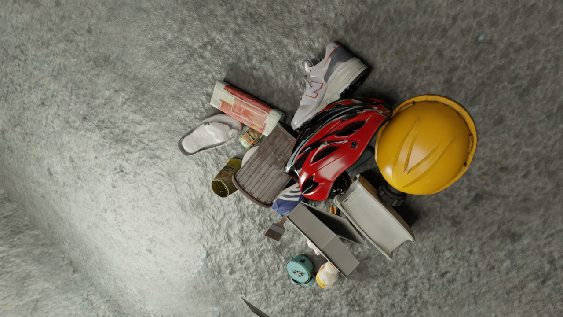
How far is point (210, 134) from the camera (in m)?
1.191
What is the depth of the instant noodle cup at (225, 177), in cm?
125.3
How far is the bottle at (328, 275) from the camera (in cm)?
123.4
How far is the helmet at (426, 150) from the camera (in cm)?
86.6
